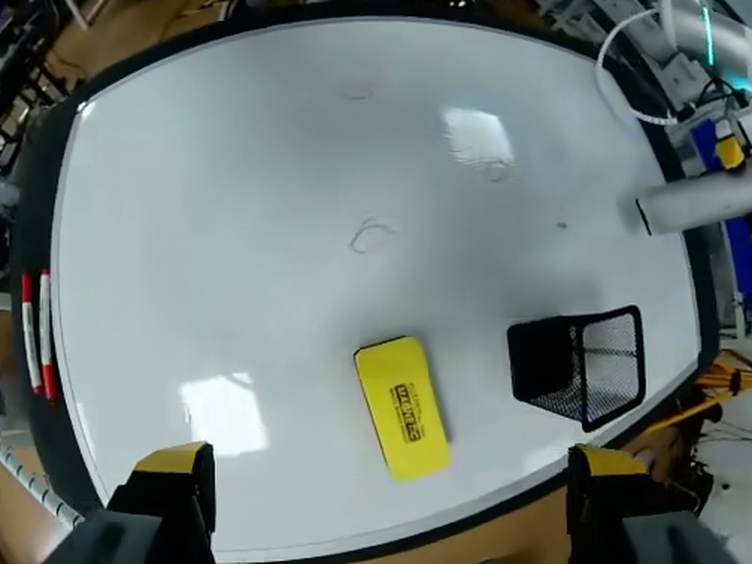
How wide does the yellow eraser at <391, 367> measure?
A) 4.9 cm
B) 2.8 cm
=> A)
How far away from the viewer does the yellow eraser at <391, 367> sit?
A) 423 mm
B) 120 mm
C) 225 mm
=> C)
